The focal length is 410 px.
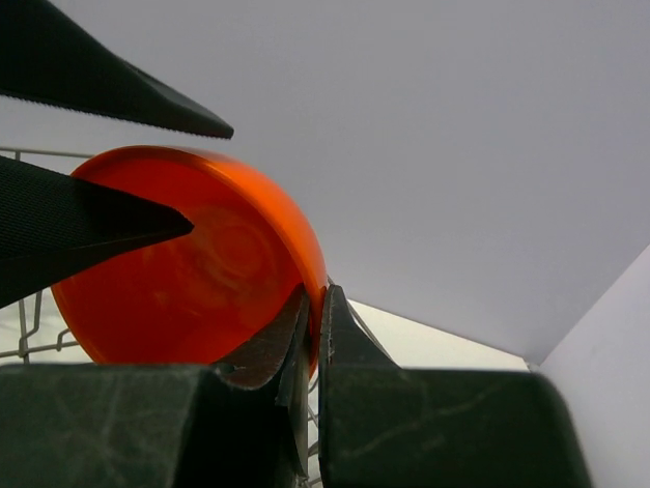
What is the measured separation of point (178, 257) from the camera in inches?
7.31

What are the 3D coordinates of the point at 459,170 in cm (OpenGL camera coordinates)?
(19.3, 10.5, -58.2)

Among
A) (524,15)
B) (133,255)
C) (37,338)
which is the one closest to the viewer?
(133,255)

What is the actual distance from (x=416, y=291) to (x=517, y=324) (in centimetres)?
19.9

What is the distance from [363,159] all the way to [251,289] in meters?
0.425

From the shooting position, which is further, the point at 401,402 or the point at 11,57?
the point at 11,57

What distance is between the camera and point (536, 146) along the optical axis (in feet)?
1.838

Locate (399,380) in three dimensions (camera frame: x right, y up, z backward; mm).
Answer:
(6, -11, -34)

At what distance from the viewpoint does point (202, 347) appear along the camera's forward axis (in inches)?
7.23

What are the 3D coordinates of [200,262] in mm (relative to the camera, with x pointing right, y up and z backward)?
(-57, -9, -188)

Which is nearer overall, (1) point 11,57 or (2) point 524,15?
(1) point 11,57

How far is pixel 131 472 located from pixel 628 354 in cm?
75.1

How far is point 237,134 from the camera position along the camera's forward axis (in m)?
0.568

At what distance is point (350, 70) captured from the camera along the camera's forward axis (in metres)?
0.522

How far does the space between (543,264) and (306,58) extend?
19.01 inches

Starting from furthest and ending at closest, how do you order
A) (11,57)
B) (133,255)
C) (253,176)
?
(133,255) > (253,176) > (11,57)

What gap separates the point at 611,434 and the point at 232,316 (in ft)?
2.126

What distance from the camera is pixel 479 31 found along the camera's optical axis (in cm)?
49.4

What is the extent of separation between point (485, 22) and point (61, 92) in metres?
0.533

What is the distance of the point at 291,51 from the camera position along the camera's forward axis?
20.24 inches

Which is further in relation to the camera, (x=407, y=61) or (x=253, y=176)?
(x=407, y=61)

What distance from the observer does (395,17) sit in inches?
19.32

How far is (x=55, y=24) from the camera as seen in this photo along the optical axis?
2.98 inches
